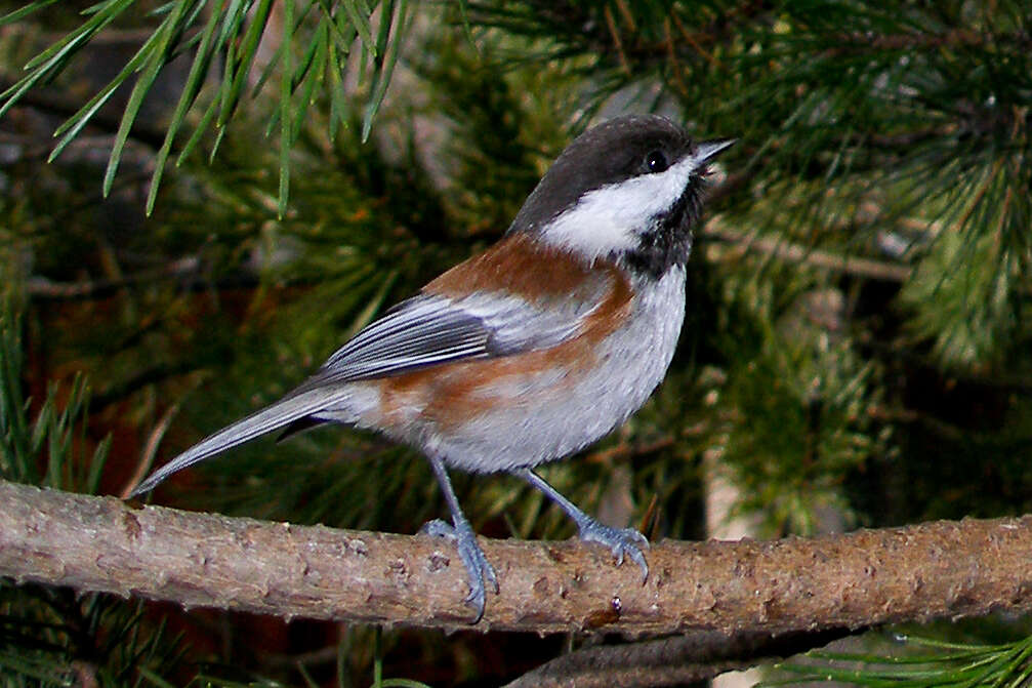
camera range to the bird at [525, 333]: 285 millimeters
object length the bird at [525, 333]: 110 millimeters
